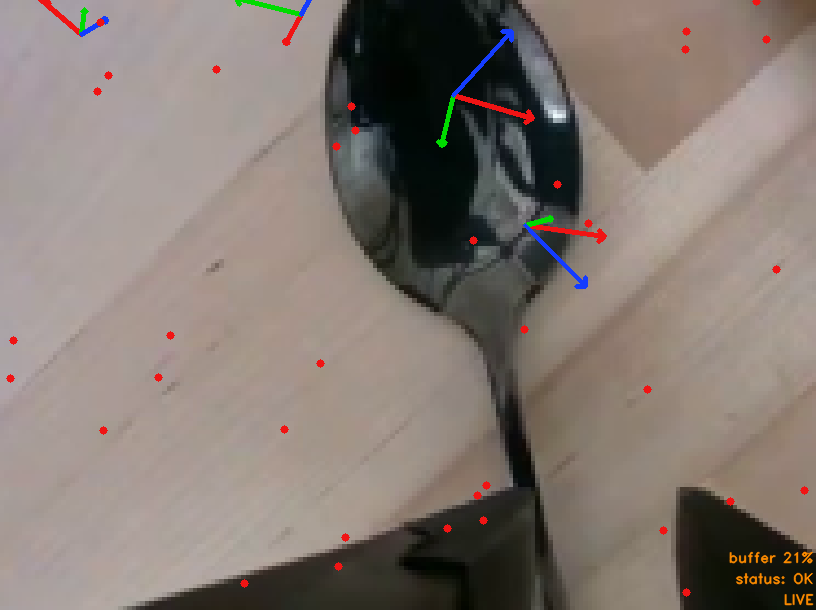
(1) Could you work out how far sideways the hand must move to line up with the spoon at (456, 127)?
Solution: Around 1.9 centimetres left.
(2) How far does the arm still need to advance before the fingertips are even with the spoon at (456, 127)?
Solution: 0.9 centimetres.
